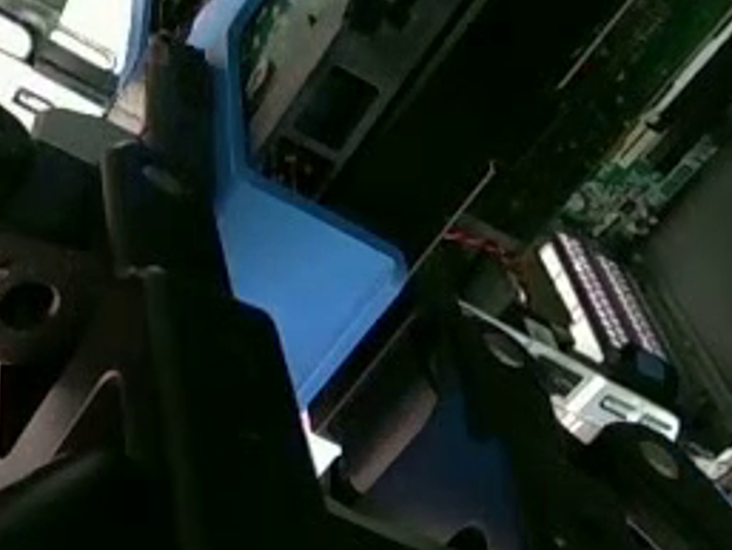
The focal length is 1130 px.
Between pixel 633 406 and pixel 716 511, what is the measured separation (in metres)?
0.25

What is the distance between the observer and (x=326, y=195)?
0.14m

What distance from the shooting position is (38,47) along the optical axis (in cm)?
28.9

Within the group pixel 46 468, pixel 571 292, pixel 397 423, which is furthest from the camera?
pixel 571 292

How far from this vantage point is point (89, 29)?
0.29 metres

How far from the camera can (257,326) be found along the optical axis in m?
0.10

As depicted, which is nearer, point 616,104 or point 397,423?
point 397,423

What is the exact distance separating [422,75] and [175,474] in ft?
0.23

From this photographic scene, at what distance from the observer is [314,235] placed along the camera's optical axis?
13.3 centimetres

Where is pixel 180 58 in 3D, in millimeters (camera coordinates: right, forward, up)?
(-26, 156, 30)

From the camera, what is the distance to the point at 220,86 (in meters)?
0.15

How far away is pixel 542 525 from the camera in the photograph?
97 millimetres

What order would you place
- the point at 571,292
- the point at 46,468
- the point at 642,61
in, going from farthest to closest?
1. the point at 571,292
2. the point at 642,61
3. the point at 46,468

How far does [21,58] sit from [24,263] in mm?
200

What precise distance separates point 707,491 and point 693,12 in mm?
316

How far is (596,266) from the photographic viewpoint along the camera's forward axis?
493mm

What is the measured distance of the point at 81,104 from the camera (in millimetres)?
293

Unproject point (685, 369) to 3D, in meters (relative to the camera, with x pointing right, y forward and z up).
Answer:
(0.116, 0.441, -0.034)

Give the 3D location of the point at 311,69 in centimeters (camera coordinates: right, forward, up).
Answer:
(-0.7, 13.5, 2.5)

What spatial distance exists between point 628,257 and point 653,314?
4.9 cm

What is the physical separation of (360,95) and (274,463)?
0.06 meters

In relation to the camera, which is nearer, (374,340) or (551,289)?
(374,340)

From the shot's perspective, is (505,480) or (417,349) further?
(417,349)
